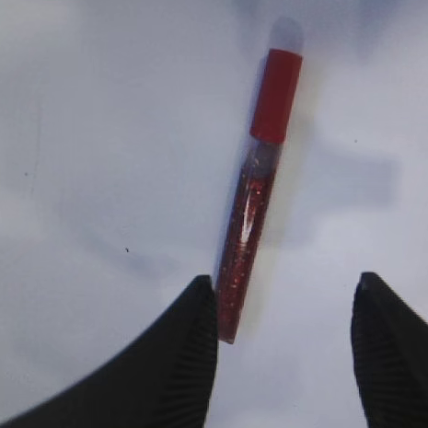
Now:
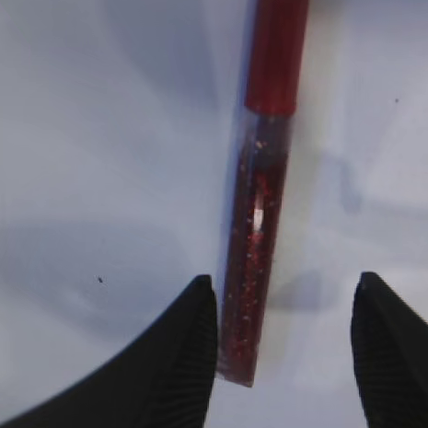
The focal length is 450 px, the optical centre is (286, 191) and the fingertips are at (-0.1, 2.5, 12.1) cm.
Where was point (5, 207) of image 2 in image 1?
[54, 177]
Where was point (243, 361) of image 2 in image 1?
[228, 321]
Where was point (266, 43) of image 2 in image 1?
[267, 91]
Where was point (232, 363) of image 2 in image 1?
[220, 322]
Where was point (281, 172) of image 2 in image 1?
[270, 182]
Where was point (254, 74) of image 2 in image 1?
[258, 111]
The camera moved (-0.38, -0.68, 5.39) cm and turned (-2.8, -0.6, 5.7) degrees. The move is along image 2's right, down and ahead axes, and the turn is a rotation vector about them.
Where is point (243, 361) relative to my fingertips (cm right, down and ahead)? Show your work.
Match in image 1: (228, 321)
Lens distortion: small
Without the rotation = (228, 321) rotated by (2.8, 0.6, -5.7) degrees = (245, 302)
Disparity in y = 302 − 361 = -59 px
Pixels from centre = 302 − 191 = 111 px
Depth = (focal length × move down − pixels from centre × move ahead) ÷ disparity = (450 × (-0.68) − 111 × 5.39) ÷ (-59) = (-306 − 598.29) ÷ (-59) = -904.29 ÷ (-59) = 15.3 cm
Right of the camera = (x − centre x) × depth ÷ focal length = (243 − 286) × 15.3 ÷ 450 = -1.5 cm
Down from the camera = (y − centre y) × depth ÷ focal length = (361 − 191) × 15.3 ÷ 450 = 5.8 cm
Offset = (right, down, depth) − fingertips = (-1.5, 5.8, 15.3) − (-0.1, 2.5, 12.1) = (-1.4, 3.3, 3.2) cm
Is that point where the fingertips would close? no
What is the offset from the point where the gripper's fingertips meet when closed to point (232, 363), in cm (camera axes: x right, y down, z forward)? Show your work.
Match in image 1: (220, 322)
Lens distortion: small
Without the rotation = (220, 322) rotated by (2.8, 0.6, -5.7) degrees = (238, 304)
Disparity in y = 304 − 363 = -59 px
Pixels from centre = 304 − 191 = 113 px
Depth = (focal length × move down − pixels from centre × move ahead) ÷ disparity = (450 × (-0.68) − 113 × 5.39) ÷ (-59) = (-306 − 609.07) ÷ (-59) = -915.07 ÷ (-59) = 15.5 cm
Right of the camera = (x − centre x) × depth ÷ focal length = (232 − 286) × 15.5 ÷ 450 = -1.9 cm
Down from the camera = (y − centre y) × depth ÷ focal length = (363 − 191) × 15.5 ÷ 450 = 5.9 cm
Offset = (right, down, depth) − fingertips = (-1.9, 5.9, 15.5) − (-0.1, 2.5, 12.1) = (-1.8, 3.4, 3.4) cm
Is that point where the fingertips would close? no
